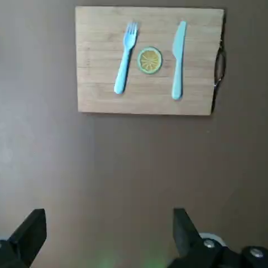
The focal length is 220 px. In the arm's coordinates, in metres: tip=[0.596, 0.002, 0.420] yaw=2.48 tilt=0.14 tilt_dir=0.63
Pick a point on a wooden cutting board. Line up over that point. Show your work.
Wooden cutting board: at (100, 83)
Going straight down, the gripper lands at: (126, 116)
Gap right in the image: about -0.062 m
Gap up in the image: about 0.082 m
Image right, in the arm's axes = (cos(yaw), sin(yaw)) = (cos(2.48), sin(2.48)) = (-0.789, 0.614)
Image up, in the arm's axes = (-sin(yaw), cos(yaw)) = (-0.614, -0.789)
Move = gap right * image right + gap up * image up = -0.062 * (-0.789, 0.614) + 0.082 * (-0.614, -0.789) = (-0.001, -0.103) m
Target = tip + move = (0.596, 0.002) + (-0.001, -0.103) = (0.595, -0.101) m
Distance to move = sqrt((-0.001)^2 + (-0.103)^2) = 0.103 m
Lined up before moving (within 0.02 m)? 0.103 >= 0.02, so no
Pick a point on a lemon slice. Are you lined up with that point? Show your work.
Lemon slice: at (150, 60)
Going straight down, the gripper lands at: (126, 116)
Gap right in the image: about 0.060 m
Gap up in the image: about 0.135 m
Image right, in the arm's axes = (cos(yaw), sin(yaw)) = (cos(2.48), sin(2.48)) = (-0.789, 0.614)
Image up, in the arm's axes = (-sin(yaw), cos(yaw)) = (-0.614, -0.789)
Move = gap right * image right + gap up * image up = 0.060 * (-0.789, 0.614) + 0.135 * (-0.614, -0.789) = (-0.130, -0.070) m
Target = tip + move = (0.596, 0.002) + (-0.130, -0.070) = (0.466, -0.068) m
Distance to move = sqrt((-0.130)^2 + (-0.070)^2) = 0.148 m
Lined up (within 0.02 m)? 0.148 >= 0.02, so no
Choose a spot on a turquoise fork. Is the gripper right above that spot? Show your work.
Turquoise fork: at (124, 58)
Going straight down, the gripper lands at: (126, 116)
Gap right in the image: about -0.002 m
Gap up in the image: about 0.141 m
Image right, in the arm's axes = (cos(yaw), sin(yaw)) = (cos(2.48), sin(2.48)) = (-0.789, 0.614)
Image up, in the arm's axes = (-sin(yaw), cos(yaw)) = (-0.614, -0.789)
Move = gap right * image right + gap up * image up = -0.002 * (-0.789, 0.614) + 0.141 * (-0.614, -0.789) = (-0.085, -0.112) m
Target = tip + move = (0.596, 0.002) + (-0.085, -0.112) = (0.511, -0.110) m
Distance to move = sqrt((-0.085)^2 + (-0.112)^2) = 0.141 m
Lined up (within 0.02 m)? 0.141 >= 0.02, so no
